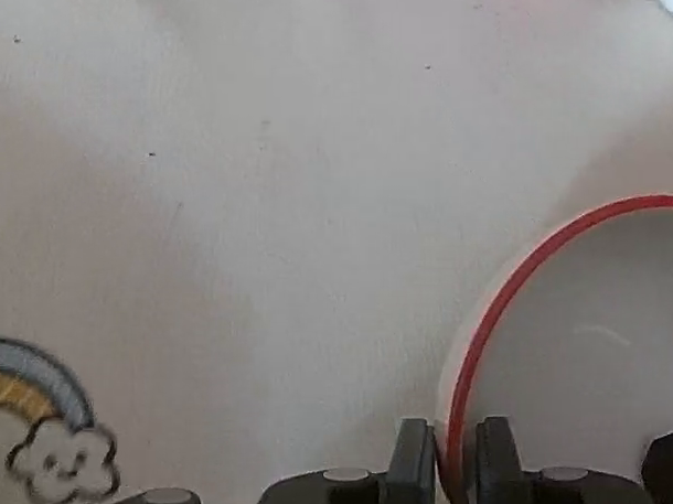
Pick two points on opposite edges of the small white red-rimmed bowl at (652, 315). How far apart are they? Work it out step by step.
Real size ≈ 5.5 cm
Opposite edges: (585, 213), (640, 463)
Apparent size = sqrt((640 - 585)^2 + (463 - 213)^2) = 256 px
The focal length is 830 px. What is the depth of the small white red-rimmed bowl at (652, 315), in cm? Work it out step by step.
Distance = focal length * real size / apparent size = 830 * 5.5 / 256 = 17.8 cm
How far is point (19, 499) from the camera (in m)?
0.149
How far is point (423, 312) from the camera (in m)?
0.216
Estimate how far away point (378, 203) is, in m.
0.228
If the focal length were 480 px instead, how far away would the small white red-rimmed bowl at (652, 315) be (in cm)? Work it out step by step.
Distance = focal length * real size / apparent size = 480 * 5.5 / 256 = 10.3 cm
